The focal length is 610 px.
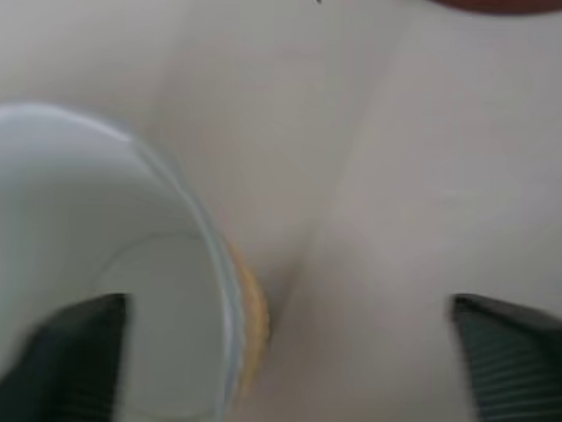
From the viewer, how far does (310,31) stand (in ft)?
0.569

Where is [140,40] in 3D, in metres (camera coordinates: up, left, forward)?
(0.051, 0.042, 0.184)

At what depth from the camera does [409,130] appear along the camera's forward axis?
16.5cm

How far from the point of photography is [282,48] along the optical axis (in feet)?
0.574

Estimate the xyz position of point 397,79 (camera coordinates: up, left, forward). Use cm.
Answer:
(3.4, -3.0, 16.7)

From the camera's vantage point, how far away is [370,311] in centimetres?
15.6

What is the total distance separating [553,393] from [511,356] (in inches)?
0.42

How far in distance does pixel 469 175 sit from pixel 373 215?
1.02 inches

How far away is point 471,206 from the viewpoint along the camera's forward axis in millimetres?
160

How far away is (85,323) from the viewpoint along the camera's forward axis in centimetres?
8.3

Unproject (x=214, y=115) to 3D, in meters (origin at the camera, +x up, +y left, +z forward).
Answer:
(0.027, 0.019, 0.176)

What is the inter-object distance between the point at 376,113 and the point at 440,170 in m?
0.022

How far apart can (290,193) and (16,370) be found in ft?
0.343

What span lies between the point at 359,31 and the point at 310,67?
16 millimetres

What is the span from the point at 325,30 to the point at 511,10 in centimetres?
4.7

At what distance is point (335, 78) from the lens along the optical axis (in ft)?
0.558

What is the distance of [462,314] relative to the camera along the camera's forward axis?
0.103 m

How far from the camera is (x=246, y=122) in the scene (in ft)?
0.569
